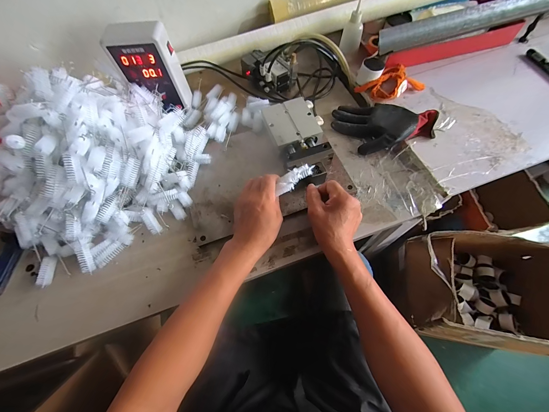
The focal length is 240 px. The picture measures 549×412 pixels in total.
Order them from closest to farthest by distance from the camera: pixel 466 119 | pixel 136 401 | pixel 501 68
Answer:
1. pixel 136 401
2. pixel 466 119
3. pixel 501 68

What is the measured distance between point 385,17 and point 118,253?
859mm

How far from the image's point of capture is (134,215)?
460 millimetres

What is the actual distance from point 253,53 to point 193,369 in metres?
0.65

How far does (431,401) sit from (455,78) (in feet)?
2.23

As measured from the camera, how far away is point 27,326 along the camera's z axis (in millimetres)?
403

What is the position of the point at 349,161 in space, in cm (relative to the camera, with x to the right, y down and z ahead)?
(15.9, -9.3, 50.6)

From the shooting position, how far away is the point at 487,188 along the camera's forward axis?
1105 mm

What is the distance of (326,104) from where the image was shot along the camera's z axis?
58.8 cm

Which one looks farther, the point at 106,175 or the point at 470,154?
the point at 470,154

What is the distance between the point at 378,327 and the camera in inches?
13.17

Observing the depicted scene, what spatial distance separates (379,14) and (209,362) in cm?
93.2

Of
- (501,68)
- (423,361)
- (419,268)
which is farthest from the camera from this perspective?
(419,268)

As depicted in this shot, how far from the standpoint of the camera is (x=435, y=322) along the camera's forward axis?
2.294 ft

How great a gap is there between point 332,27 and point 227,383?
83.7 centimetres

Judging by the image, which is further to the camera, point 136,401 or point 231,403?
point 231,403

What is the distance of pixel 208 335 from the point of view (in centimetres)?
34.6

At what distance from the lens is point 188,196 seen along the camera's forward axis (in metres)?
0.47

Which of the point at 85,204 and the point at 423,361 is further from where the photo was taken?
the point at 85,204

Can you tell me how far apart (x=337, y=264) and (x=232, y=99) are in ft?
1.52

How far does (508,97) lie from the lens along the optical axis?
0.57m

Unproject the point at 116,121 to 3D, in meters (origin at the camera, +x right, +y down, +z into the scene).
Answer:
(-0.273, -0.146, 0.416)

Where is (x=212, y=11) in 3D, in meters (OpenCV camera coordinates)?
(-0.157, -0.491, 0.606)
